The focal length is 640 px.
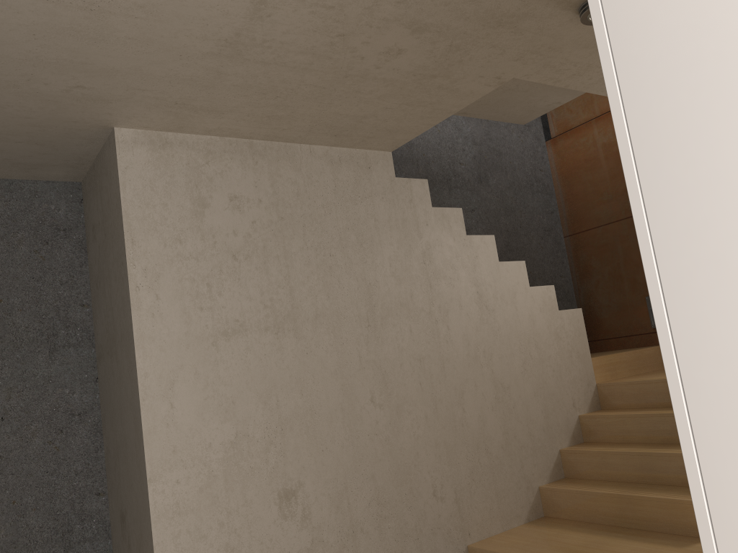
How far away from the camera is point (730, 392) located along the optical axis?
0.82 metres

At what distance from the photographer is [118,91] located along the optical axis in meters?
2.62

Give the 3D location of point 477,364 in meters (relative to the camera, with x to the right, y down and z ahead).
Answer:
(0.66, 0.54, 3.91)

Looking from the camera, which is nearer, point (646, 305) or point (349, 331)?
point (349, 331)

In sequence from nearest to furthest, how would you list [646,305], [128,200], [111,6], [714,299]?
1. [714,299]
2. [111,6]
3. [128,200]
4. [646,305]

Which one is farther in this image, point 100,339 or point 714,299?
point 100,339

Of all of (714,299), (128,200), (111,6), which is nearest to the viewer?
(714,299)

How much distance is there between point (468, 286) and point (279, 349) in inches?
53.9

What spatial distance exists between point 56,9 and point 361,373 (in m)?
2.18

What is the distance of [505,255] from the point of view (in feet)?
17.7

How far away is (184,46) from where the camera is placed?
235 centimetres

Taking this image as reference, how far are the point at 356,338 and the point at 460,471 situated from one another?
1.01m

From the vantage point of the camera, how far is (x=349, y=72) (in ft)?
9.02

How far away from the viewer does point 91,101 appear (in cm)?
267

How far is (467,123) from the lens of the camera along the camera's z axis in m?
5.47

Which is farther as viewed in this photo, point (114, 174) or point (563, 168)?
point (563, 168)

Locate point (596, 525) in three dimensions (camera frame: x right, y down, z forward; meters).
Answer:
(1.29, 1.41, 3.62)

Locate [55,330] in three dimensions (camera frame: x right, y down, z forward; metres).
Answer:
(-1.66, 0.29, 3.37)

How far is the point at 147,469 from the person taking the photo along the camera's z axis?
2737 millimetres

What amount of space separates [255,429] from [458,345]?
1384mm

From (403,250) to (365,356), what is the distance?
0.69 m

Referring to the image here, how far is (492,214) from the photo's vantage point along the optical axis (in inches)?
213

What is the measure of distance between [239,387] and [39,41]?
5.46 feet
